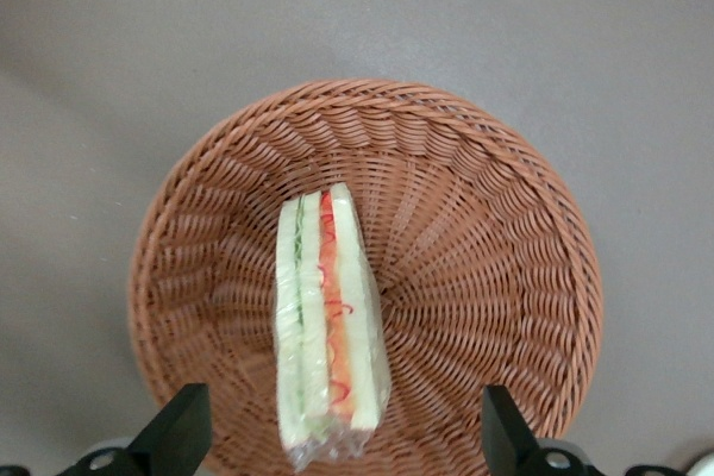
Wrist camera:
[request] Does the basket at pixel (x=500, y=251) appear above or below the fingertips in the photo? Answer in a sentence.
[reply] The basket at pixel (x=500, y=251) appears above the fingertips in the photo.
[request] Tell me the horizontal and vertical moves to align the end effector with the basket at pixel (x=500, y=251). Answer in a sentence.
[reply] The end effector points straight at the basket at pixel (x=500, y=251) after shifting 9.3 cm right and 2.1 cm up.
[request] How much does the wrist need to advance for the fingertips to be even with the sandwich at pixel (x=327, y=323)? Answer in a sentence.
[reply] Along the tool axis, the sandwich at pixel (x=327, y=323) sits beyond the tool tip by 7.8 cm.
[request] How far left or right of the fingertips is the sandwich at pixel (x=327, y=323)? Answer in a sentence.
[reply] The side offset from the fingertips to the sandwich at pixel (x=327, y=323) works out to 1.7 cm left.
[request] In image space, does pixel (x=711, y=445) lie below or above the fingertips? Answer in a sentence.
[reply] Pixel (x=711, y=445) appears below the fingertips in the picture.
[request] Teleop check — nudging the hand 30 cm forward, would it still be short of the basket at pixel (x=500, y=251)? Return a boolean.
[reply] false
